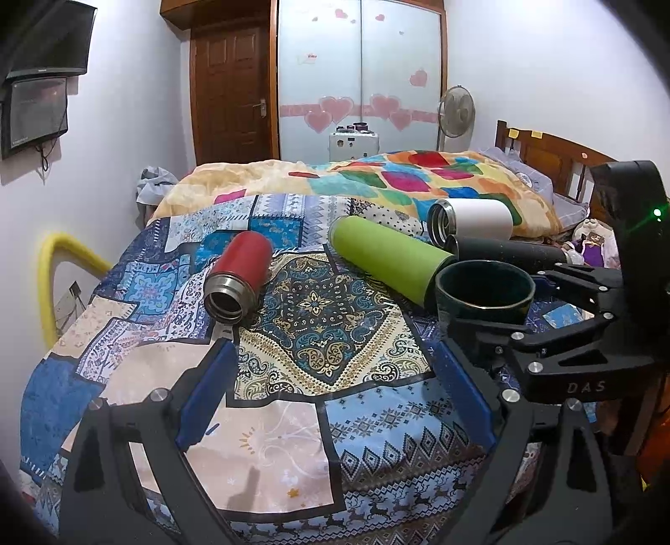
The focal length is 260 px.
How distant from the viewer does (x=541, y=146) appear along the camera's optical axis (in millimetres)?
1013

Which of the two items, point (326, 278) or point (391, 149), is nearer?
point (326, 278)

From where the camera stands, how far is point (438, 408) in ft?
0.543

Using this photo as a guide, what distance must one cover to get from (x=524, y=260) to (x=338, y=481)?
30.5 centimetres

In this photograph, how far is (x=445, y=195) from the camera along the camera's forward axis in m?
0.775

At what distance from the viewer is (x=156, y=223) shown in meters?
0.577

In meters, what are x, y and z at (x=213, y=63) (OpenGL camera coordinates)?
(-1.257, 2.119, -1.781)

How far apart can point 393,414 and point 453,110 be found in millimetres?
1976

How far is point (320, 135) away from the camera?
193.9cm

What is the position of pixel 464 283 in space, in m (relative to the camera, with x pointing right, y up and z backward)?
(0.101, -0.010, -0.185)

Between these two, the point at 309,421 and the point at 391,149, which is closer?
the point at 309,421

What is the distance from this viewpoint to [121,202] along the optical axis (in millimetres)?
1137

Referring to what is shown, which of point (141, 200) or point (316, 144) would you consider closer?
point (141, 200)

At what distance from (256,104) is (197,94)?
2.207ft

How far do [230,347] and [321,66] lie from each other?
7.396ft

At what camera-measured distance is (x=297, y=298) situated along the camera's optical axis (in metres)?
0.291

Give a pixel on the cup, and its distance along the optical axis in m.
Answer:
(486,289), 0.183 m

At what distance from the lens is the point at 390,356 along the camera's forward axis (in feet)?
0.707
